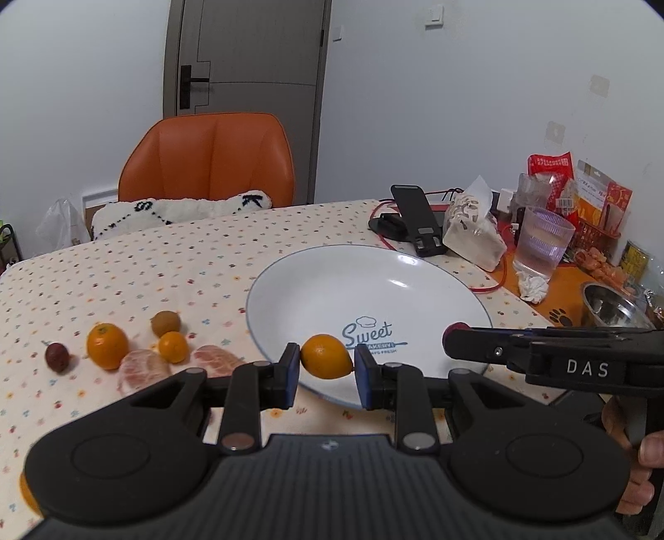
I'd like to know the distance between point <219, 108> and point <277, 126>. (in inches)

Approximately 37.4 inches.

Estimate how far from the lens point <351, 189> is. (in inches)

60.6 inches or so.

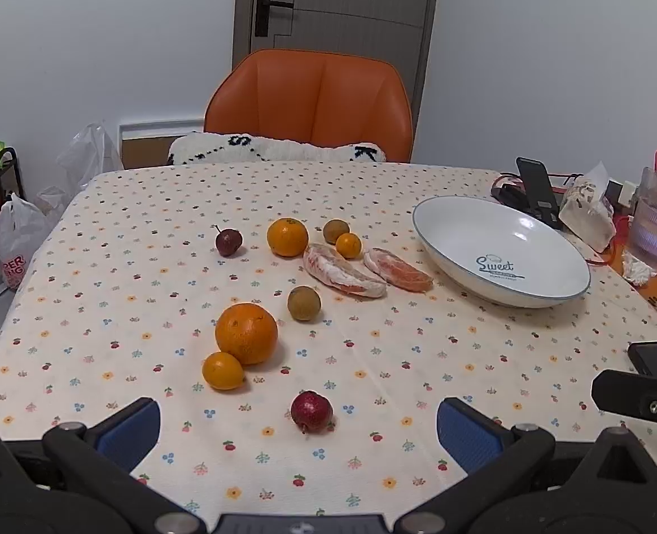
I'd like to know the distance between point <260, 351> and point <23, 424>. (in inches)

Approximately 6.8 inches.

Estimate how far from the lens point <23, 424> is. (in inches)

8.2 inches or so.

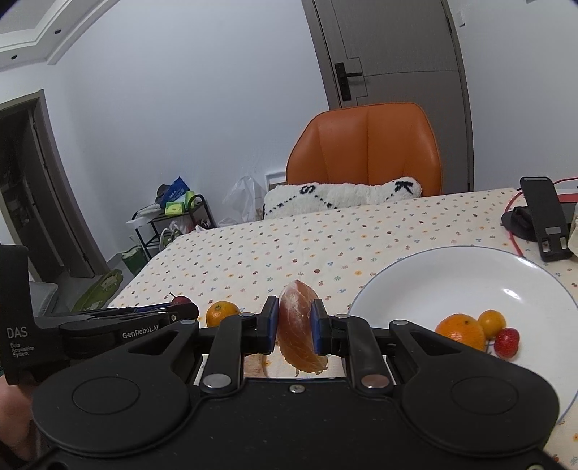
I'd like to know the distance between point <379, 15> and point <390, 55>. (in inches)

Approximately 11.0 inches.

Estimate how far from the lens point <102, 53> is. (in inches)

54.4 inches or so.

